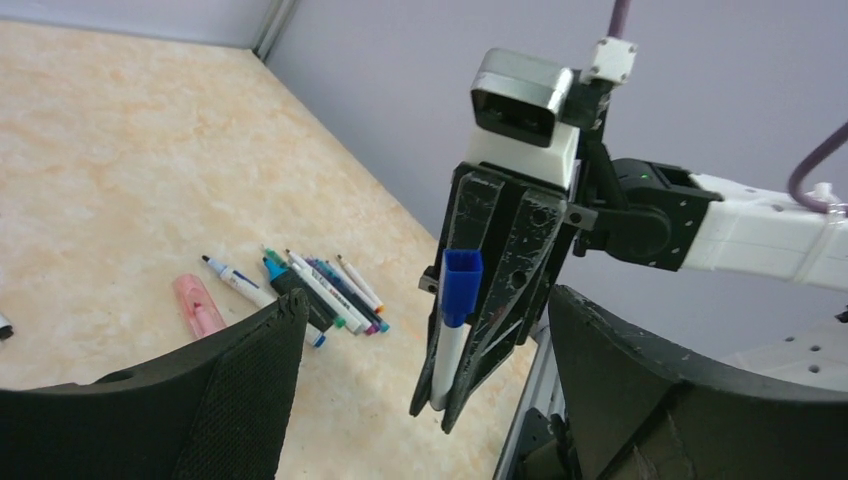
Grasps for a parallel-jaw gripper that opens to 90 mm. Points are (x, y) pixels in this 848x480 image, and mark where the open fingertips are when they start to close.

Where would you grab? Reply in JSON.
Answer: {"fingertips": [[166, 309], [218, 297]]}

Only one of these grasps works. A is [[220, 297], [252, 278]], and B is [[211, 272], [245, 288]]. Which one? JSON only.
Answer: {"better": "A", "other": "too_narrow"}

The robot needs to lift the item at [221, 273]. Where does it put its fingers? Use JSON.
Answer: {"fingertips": [[217, 295], [239, 267]]}

